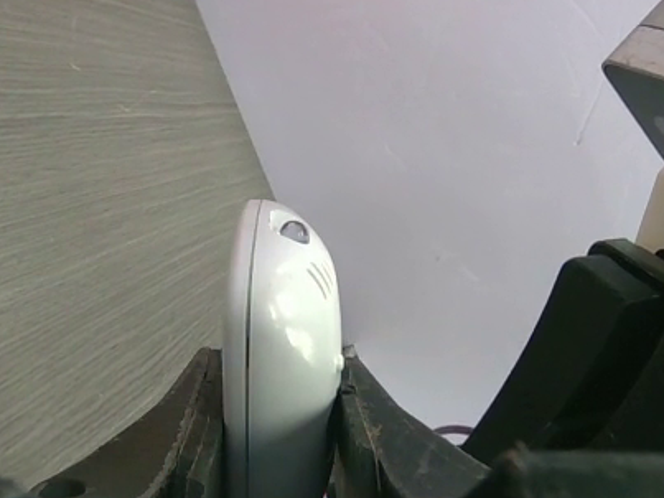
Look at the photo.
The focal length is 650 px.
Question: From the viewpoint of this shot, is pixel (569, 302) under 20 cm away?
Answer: Yep

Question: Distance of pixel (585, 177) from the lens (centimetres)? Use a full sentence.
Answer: Pixel (585, 177) sits 67 cm from the camera.

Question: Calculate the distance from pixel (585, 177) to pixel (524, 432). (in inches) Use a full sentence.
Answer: The direct distance between pixel (585, 177) and pixel (524, 432) works out to 22 in.

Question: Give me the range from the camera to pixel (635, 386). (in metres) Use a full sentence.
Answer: Looking through the camera, pixel (635, 386) is about 0.13 m away.

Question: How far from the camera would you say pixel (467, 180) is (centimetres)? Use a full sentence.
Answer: Pixel (467, 180) has a depth from the camera of 69 cm.

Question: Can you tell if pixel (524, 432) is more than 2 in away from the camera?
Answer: Yep

